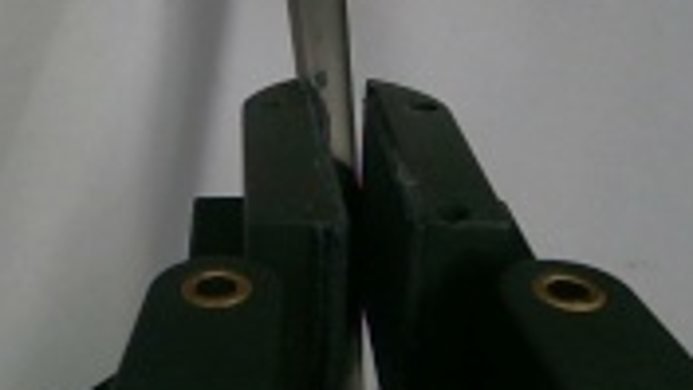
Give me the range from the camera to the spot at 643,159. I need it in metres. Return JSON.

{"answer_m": 0.181}

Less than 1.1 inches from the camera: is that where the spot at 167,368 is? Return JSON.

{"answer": false}

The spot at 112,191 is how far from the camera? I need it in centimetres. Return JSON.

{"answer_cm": 15.5}

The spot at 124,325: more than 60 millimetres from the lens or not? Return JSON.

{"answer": true}

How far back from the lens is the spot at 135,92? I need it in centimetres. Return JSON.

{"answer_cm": 16.4}

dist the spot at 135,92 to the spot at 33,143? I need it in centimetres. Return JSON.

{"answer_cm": 2.2}

